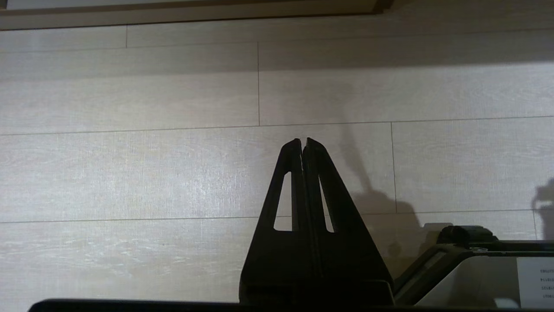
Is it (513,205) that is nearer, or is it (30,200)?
(513,205)

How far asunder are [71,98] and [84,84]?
44 mm

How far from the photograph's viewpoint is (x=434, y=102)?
616mm

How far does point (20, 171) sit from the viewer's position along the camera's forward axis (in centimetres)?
63.9

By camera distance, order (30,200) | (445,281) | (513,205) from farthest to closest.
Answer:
(30,200)
(513,205)
(445,281)

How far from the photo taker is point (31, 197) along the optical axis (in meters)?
0.632

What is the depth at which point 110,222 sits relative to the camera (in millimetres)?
619

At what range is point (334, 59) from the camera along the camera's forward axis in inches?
24.91

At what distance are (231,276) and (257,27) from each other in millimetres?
551

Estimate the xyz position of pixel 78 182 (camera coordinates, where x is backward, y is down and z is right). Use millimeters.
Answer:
(-631, 53, -450)

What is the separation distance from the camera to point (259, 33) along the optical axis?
645 millimetres

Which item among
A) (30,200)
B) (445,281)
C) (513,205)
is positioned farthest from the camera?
(30,200)

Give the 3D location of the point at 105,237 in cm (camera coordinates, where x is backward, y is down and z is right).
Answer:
(-61.6, 17.3, -37.9)

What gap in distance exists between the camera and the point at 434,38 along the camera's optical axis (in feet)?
2.056

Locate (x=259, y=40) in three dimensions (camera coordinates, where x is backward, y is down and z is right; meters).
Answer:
(-0.643, -0.267, -0.043)

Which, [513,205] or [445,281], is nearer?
[445,281]

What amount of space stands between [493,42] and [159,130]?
0.766m

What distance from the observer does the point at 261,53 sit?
2.102 feet

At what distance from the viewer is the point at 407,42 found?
629mm

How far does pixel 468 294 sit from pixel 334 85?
44.7cm

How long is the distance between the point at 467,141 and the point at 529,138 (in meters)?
0.129

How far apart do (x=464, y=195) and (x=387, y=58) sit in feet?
1.110

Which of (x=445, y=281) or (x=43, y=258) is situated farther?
(x=43, y=258)
